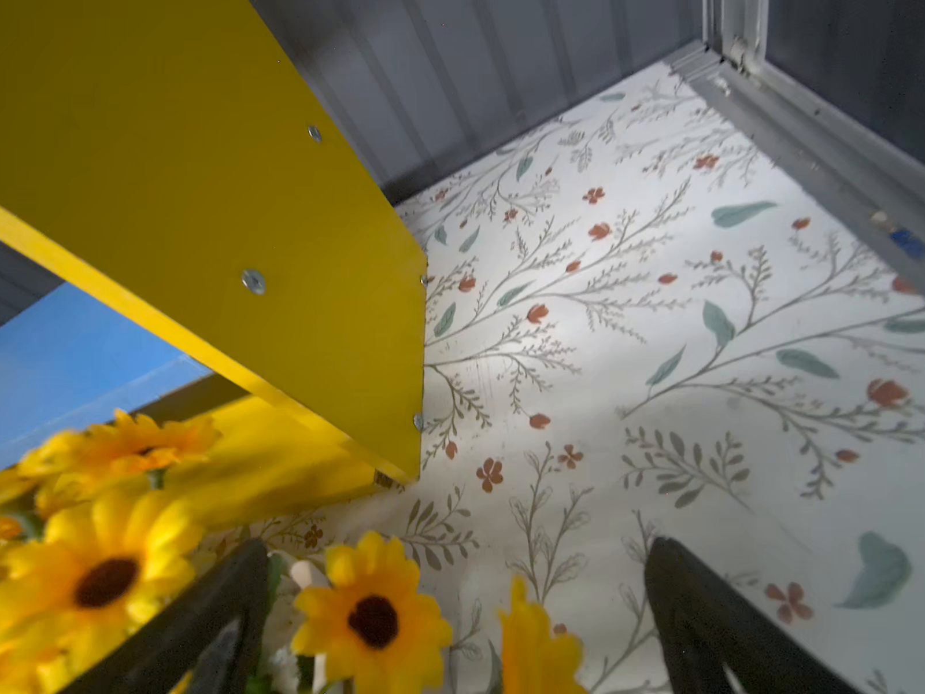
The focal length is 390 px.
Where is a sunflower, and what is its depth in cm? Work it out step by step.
Pixel: (377, 627)
Edge pixels: (305, 613), (440, 613)
Size in the image = 440 - 305 = 135 px
Real size ≈ 3.4 cm
Depth = focal length × real size / size in the image = 390 × 3.4 / 135 = 9.8 cm
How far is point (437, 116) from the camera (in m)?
0.428
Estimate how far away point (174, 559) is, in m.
0.086
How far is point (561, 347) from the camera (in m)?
0.241
